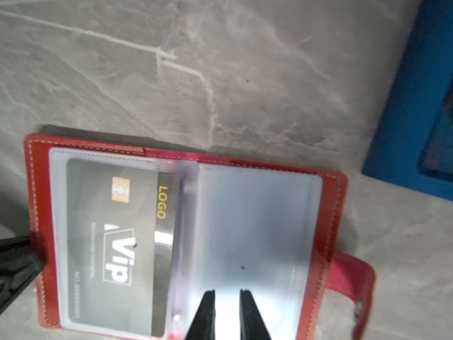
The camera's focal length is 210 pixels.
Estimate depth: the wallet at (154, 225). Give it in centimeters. 10.2
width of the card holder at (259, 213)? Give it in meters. 0.096
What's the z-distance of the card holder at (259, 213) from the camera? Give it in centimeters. 10.5
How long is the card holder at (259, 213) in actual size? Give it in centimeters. 15.6
